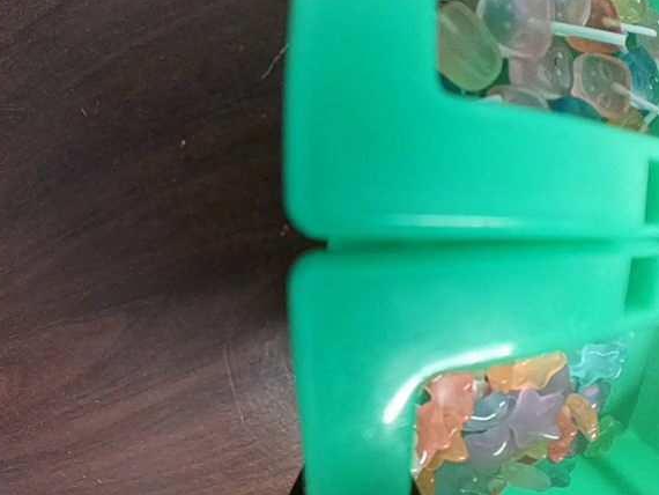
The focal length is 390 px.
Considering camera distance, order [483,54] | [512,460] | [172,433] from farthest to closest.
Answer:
[172,433] → [512,460] → [483,54]

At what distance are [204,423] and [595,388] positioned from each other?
16.7 centimetres

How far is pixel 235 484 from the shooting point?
0.543ft

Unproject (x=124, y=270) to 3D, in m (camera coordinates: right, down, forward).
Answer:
(-0.081, 0.009, 0.139)

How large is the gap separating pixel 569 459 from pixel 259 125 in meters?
0.18

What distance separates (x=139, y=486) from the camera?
16.0 cm

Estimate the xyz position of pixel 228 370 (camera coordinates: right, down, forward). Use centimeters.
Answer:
(-4.2, 5.1, 15.3)

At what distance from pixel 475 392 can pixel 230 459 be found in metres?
0.12

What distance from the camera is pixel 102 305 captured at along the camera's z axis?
0.463 feet

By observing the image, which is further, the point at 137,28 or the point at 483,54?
the point at 137,28

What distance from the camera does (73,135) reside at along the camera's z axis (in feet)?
0.41

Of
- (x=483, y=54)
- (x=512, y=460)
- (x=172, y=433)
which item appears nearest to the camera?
(x=483, y=54)

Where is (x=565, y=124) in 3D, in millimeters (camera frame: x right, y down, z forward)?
(31, -16, 43)

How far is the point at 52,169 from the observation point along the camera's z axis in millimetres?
128

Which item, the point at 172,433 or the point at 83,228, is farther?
the point at 172,433

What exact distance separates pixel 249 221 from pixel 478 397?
0.329ft

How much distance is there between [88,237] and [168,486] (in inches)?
5.05

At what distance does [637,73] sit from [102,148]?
0.675 feet

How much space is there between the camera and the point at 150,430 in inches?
6.08

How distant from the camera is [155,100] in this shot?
0.422 ft

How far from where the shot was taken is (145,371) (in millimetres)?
149

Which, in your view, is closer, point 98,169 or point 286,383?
point 98,169

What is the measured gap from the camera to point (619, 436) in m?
0.13
